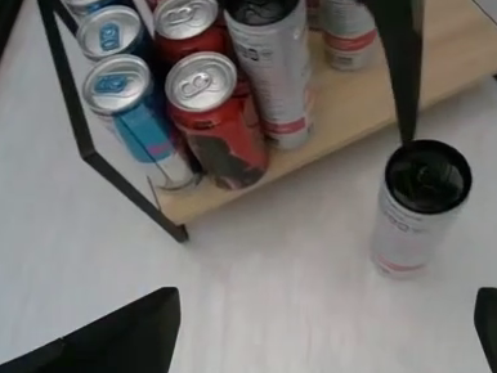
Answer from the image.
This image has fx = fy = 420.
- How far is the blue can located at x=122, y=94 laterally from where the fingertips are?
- For the fingers to line up with the blue can located at x=122, y=94, the hand should shift 0.127m left.
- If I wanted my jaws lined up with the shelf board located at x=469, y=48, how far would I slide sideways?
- Laterally, the shelf board located at x=469, y=48 lies away from the gripper tips by 0.180m right.
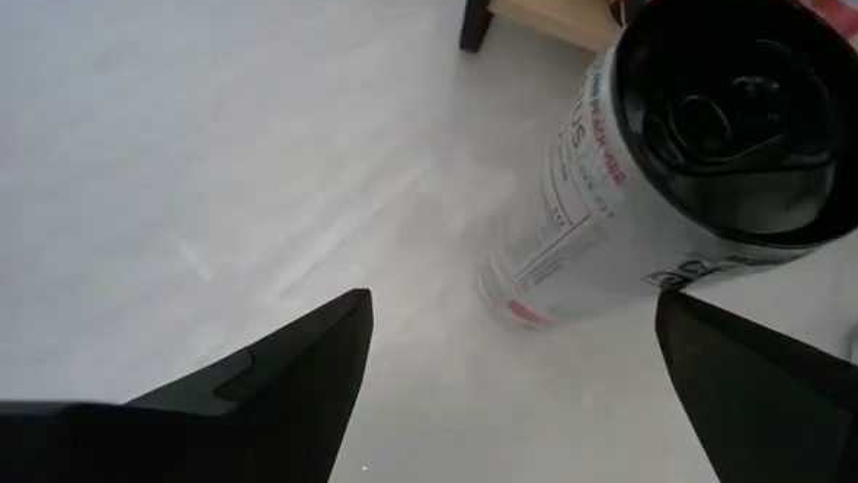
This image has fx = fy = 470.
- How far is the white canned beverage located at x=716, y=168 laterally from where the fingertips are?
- For the fingers to line up with the white canned beverage located at x=716, y=168, the hand should shift 0.038m right.
